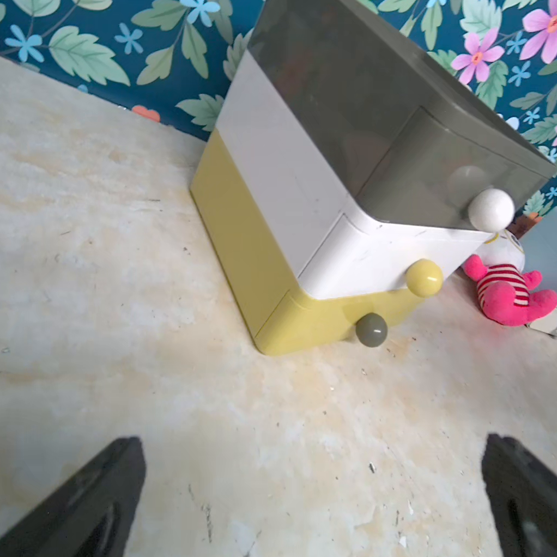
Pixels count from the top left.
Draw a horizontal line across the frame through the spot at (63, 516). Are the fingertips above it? Yes.
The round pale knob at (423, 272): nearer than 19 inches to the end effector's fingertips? Yes.
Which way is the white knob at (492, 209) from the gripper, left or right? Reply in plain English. That's right.
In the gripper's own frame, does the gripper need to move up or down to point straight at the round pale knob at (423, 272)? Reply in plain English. Move down.
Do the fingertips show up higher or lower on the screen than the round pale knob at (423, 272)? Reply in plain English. In the photo, the fingertips appear lower than the round pale knob at (423, 272).
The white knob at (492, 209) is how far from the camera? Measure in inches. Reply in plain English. Its depth is about 10.1 inches.
